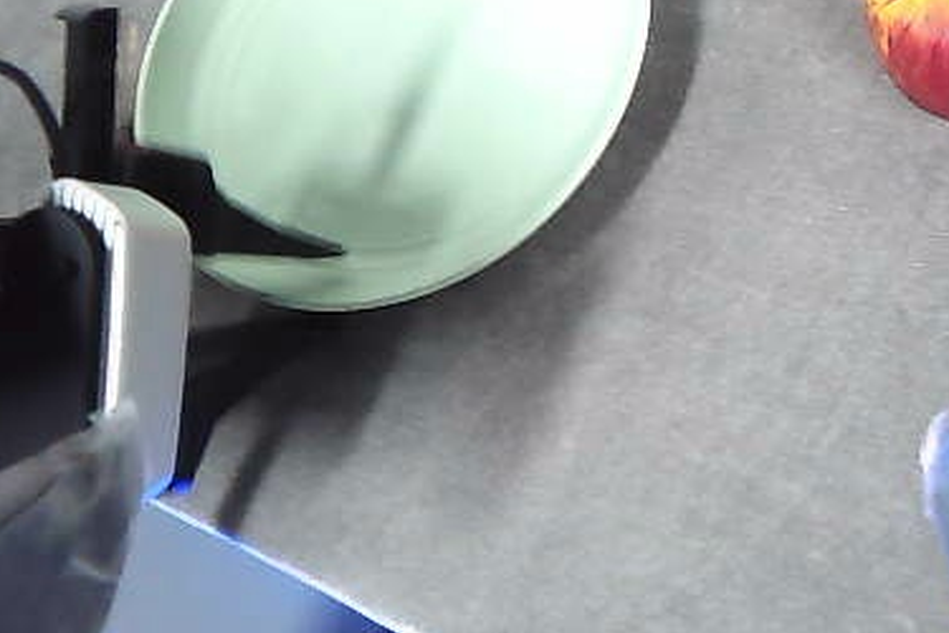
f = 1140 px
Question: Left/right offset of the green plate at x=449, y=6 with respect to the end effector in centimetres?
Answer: left: 3.5 centimeters

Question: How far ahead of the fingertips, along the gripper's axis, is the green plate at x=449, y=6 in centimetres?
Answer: 31.7 centimeters

